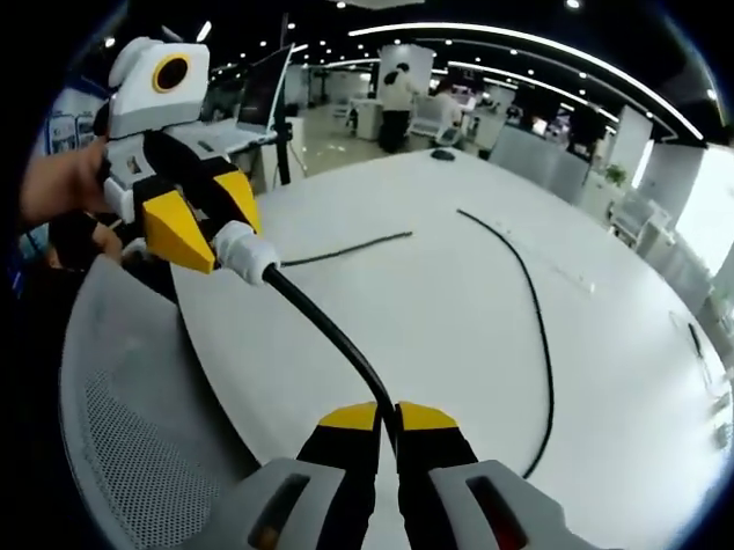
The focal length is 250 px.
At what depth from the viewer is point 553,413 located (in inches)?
7.87

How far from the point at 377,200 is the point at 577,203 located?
35.10 inches

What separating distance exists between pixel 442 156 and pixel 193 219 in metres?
0.950

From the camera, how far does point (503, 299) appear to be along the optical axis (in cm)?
34.1

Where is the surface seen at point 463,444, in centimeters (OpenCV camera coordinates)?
(3.1, 5.4, 6.1)

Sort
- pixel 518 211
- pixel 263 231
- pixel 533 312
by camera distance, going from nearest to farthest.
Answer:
1. pixel 533 312
2. pixel 263 231
3. pixel 518 211

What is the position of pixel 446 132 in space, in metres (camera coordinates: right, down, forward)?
(0.915, -1.704, 2.448)

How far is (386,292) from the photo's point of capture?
0.343m

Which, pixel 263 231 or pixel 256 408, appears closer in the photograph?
pixel 256 408

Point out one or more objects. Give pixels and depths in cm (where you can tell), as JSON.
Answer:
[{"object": "mesh chair", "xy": [147, 459]}, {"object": "gland", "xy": [239, 255], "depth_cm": 9.4}, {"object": "cable", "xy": [328, 331]}]

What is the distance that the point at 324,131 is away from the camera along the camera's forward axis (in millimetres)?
4120

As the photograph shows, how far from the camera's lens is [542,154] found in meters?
0.770

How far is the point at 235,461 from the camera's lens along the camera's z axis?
0.563ft

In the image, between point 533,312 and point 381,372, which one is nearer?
point 381,372

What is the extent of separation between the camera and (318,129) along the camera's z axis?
4.173 m

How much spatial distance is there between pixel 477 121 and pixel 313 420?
5.851 metres

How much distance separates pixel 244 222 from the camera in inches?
4.59

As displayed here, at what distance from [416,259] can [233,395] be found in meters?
0.332
